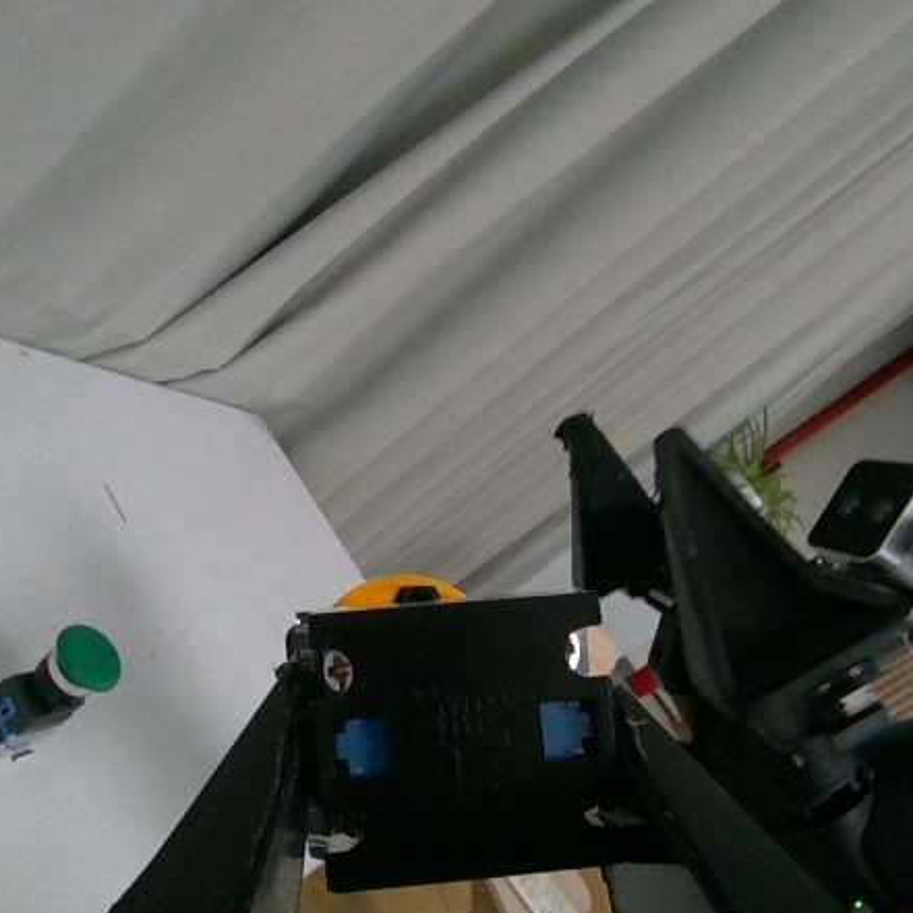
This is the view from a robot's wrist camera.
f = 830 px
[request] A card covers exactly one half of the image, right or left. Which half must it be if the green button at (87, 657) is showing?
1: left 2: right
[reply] 2
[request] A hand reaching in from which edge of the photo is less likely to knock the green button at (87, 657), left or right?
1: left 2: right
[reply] 2
